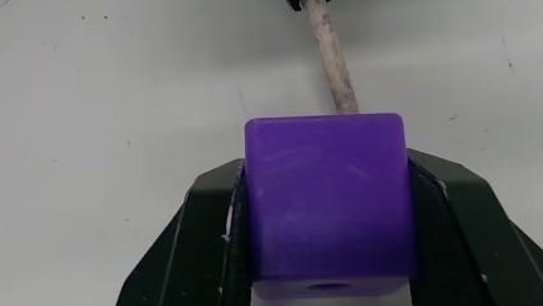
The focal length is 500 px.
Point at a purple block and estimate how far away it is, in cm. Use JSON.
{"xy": [328, 201], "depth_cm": 8.0}
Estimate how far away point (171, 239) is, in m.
0.069
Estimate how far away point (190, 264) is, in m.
0.065
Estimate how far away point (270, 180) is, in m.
0.082
